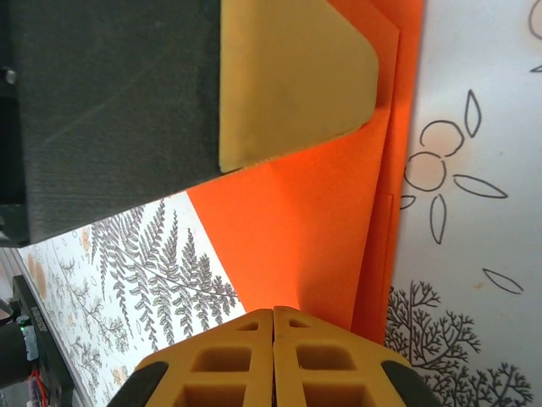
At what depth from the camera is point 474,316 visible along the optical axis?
0.072 m

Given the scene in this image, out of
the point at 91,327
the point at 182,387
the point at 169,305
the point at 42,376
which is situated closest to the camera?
the point at 182,387

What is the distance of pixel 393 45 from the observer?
3.00 inches

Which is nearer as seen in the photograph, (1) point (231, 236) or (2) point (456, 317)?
(2) point (456, 317)

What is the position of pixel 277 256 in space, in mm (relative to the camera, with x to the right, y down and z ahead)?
(2, 18, 111)

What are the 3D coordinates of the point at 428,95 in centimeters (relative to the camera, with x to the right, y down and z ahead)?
(3.5, -2.4, 7.5)

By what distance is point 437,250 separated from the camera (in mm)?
77

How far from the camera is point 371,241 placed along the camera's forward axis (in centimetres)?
8.7

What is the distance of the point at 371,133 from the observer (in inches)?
3.25

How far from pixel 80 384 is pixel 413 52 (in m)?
0.348

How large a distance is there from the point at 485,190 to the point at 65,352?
0.367 m

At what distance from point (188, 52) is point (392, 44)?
0.050 metres

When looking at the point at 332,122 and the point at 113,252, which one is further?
the point at 113,252

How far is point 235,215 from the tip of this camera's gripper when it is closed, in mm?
44

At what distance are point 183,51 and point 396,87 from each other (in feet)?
0.168

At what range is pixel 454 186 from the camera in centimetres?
7.3

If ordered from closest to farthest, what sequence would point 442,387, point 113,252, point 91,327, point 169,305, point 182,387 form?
point 182,387
point 442,387
point 169,305
point 113,252
point 91,327

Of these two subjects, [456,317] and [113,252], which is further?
[113,252]

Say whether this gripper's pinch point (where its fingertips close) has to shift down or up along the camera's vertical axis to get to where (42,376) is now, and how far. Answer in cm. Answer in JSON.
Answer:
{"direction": "down", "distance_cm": 14.4}

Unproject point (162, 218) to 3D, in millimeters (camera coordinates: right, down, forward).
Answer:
(-53, 8, 162)

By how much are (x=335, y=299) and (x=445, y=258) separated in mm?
33

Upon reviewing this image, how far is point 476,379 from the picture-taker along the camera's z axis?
2.88 inches

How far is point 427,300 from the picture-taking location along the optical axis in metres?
0.079

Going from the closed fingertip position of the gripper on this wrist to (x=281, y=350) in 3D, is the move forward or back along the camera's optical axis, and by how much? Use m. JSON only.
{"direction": "back", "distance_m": 0.025}

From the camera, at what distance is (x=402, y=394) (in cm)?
5.5

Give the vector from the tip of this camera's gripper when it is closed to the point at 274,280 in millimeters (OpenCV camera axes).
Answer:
(0, -8, 20)

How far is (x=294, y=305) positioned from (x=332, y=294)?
0.055 feet
